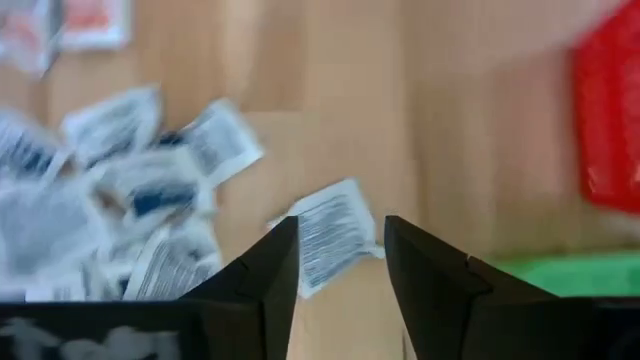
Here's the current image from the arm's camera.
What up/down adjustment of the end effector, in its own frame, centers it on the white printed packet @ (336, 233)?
Down: 1.1 inches.
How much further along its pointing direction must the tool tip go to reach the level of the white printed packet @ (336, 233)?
Approx. 2.0 inches.
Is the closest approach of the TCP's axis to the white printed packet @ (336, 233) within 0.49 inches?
Nope
